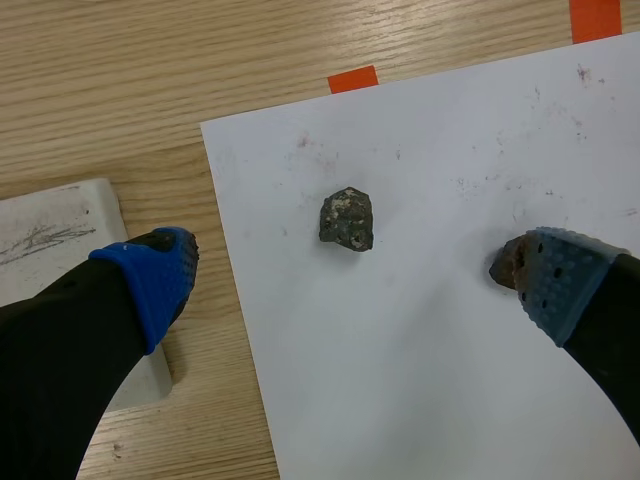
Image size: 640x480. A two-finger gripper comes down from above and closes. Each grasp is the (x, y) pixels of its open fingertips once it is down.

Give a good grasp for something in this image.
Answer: [[294, 186], [400, 253]]

